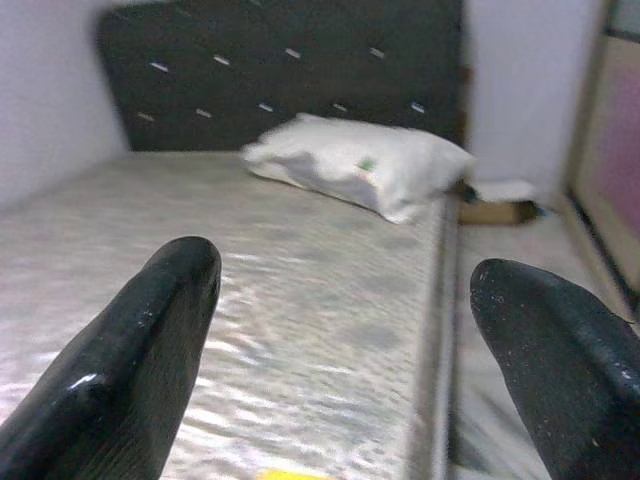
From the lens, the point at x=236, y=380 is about 56 centimeters away.
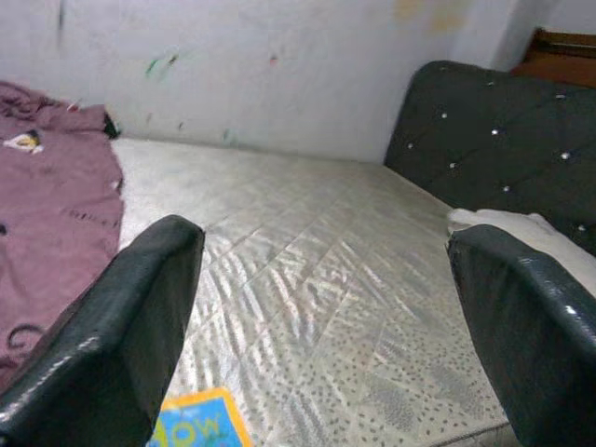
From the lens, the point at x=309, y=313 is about 71 centimeters away.
